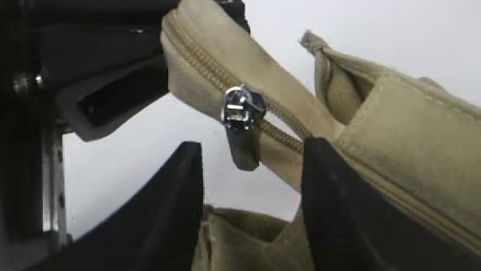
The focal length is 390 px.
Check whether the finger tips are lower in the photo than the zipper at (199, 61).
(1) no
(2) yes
2
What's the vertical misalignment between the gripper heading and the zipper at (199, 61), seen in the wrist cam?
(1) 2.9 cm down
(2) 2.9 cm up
2
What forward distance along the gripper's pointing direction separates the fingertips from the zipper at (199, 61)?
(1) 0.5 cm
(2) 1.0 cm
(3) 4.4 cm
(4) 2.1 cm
4
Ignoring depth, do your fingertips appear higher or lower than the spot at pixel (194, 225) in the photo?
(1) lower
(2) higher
2
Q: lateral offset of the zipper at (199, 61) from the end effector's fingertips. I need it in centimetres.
1.7 cm to the left
